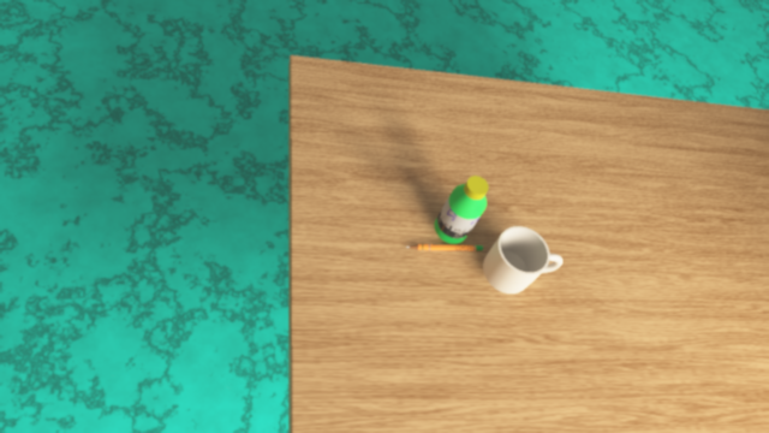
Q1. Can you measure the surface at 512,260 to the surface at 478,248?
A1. About 5 cm.

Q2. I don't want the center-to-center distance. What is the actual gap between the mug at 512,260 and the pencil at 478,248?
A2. About 1 cm.

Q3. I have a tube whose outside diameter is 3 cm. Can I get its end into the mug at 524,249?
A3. Yep.

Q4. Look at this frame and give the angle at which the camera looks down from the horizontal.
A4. About 55 deg.

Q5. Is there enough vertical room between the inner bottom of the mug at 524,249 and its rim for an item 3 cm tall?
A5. Yep.

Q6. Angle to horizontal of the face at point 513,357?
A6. About 0 deg.

